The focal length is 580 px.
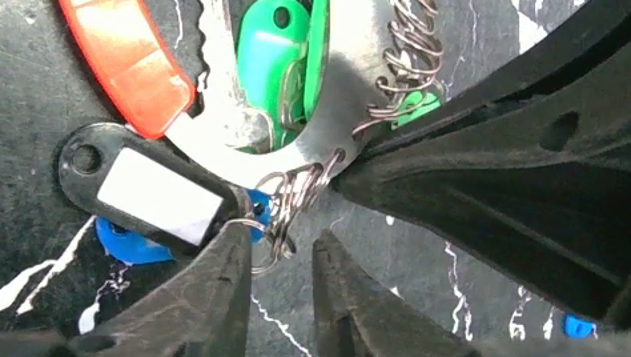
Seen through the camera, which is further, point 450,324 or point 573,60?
point 450,324

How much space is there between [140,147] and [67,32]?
3.1cm

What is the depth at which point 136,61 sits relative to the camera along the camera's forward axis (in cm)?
13.1

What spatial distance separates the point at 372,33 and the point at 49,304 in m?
0.11

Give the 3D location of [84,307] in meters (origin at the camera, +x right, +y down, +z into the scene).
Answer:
(-0.060, 0.033, 0.146)

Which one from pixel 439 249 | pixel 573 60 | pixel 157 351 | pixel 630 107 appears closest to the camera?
pixel 157 351

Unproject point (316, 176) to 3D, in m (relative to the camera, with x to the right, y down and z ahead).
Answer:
(0.000, -0.001, 0.164)

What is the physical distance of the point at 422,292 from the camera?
217 mm

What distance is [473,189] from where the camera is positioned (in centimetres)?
14.6

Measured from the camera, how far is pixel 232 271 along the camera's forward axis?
0.389 feet

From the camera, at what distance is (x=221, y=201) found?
0.498 feet

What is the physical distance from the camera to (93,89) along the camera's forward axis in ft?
0.45

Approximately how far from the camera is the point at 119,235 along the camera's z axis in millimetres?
145

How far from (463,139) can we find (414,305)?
9.9 cm

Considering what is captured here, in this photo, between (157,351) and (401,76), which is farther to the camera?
(401,76)

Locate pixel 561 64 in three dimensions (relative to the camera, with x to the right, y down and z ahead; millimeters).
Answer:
(50, -23, 119)

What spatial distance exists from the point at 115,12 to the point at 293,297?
10.2 cm

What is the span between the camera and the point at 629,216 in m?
0.13

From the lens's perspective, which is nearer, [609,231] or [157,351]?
[157,351]

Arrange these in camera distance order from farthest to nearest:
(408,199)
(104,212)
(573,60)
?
(408,199)
(104,212)
(573,60)

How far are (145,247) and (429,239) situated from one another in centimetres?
10.7

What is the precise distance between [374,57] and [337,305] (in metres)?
0.09

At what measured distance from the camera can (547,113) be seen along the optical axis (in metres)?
0.12
